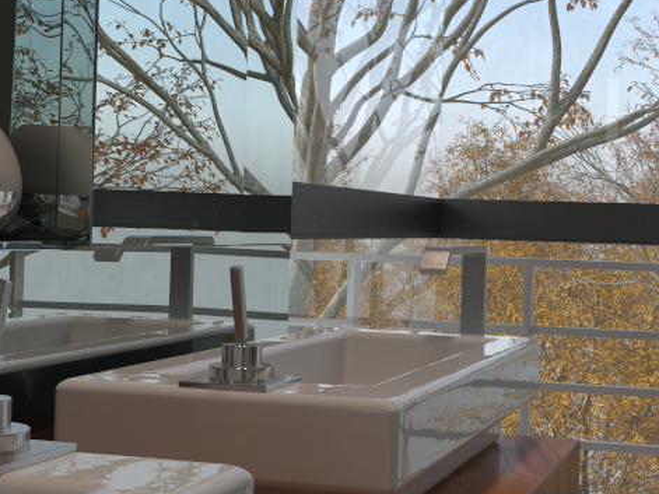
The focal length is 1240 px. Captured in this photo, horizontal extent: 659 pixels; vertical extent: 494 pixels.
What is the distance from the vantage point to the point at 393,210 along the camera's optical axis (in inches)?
100

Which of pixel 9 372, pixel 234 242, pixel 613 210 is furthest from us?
pixel 613 210

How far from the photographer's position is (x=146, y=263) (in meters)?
1.53

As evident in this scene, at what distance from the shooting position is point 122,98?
1.42 metres

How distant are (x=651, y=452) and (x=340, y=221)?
4740 mm

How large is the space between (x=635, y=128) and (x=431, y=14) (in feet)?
34.7

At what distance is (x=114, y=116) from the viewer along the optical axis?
55.4 inches

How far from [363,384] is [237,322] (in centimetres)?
66

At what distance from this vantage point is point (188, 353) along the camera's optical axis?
1641 mm

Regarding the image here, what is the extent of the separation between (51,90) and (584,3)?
18452 mm

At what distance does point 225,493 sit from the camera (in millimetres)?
784

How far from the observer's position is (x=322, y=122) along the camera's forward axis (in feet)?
40.9

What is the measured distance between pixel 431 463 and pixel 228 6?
28.7 inches

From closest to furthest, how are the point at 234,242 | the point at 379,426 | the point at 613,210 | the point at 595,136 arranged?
the point at 379,426, the point at 234,242, the point at 613,210, the point at 595,136

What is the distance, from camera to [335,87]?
4.06 meters

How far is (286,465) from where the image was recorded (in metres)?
1.16

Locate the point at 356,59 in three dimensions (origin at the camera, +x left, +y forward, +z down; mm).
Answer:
(-91, 4171, -630)

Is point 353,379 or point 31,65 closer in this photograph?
point 31,65

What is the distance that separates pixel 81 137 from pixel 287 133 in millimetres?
597

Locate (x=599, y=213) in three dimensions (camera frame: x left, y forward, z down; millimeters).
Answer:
(-611, 2764, -76)

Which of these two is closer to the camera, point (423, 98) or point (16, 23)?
point (16, 23)

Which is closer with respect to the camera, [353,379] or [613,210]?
[353,379]

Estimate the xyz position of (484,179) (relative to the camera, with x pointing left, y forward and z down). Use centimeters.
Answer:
(-197, 1562, -85)
